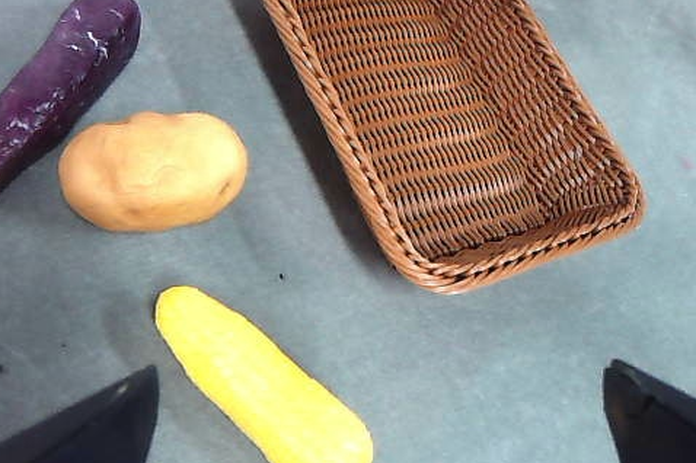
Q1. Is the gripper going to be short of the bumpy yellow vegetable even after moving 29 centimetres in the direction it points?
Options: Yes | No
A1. No

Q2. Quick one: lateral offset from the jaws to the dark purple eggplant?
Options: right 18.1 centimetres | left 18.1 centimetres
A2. left 18.1 centimetres

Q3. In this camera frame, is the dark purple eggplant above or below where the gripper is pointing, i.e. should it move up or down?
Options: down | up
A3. up

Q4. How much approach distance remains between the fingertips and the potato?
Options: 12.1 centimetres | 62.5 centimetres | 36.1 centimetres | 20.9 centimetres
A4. 20.9 centimetres

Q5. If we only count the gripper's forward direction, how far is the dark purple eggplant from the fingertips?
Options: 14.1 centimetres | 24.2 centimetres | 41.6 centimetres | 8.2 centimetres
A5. 24.2 centimetres

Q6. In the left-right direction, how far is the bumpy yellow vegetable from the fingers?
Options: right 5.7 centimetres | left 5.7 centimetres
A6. left 5.7 centimetres

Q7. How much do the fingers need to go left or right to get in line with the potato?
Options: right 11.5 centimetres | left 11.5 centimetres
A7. left 11.5 centimetres

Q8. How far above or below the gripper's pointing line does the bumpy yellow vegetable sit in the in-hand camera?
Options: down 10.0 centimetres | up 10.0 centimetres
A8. down 10.0 centimetres

